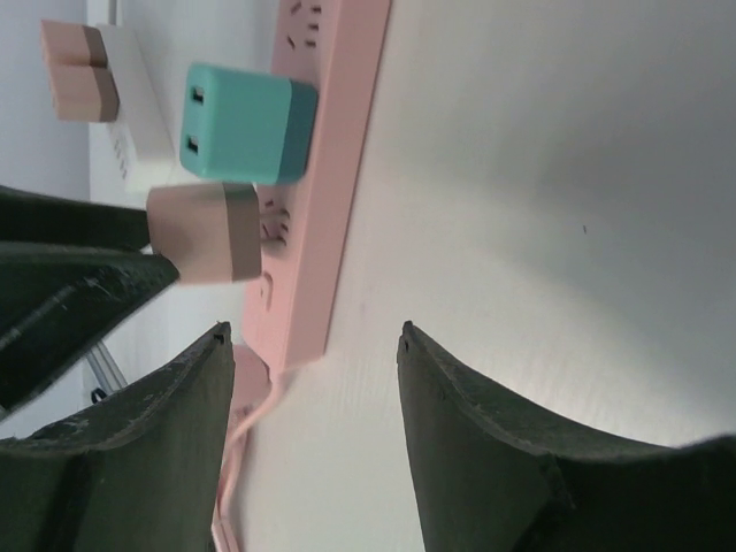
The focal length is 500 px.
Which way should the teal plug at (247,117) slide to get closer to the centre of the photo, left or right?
right
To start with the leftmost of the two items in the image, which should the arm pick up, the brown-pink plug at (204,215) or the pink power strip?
the brown-pink plug
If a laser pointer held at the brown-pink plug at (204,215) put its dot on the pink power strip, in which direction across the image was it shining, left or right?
right
